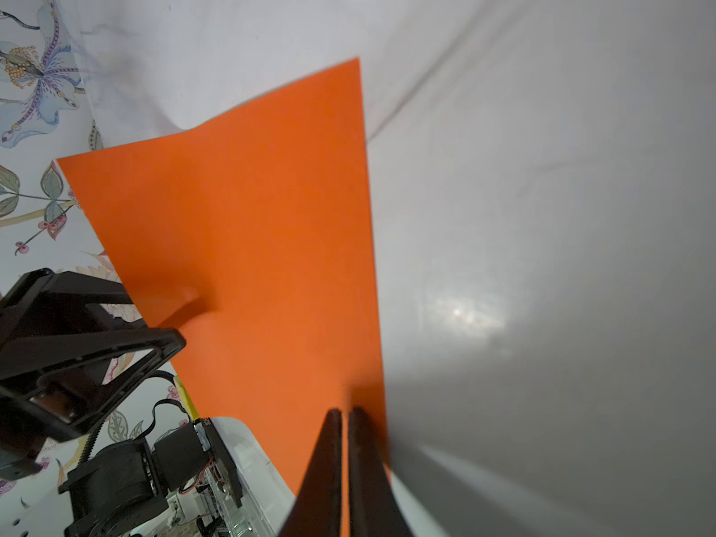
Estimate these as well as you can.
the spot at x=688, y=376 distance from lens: 3.7 cm
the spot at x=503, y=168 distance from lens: 4.3 cm
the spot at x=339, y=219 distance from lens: 7.2 cm
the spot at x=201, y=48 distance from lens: 9.8 cm
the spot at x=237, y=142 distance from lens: 9.3 cm
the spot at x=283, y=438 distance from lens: 15.8 cm
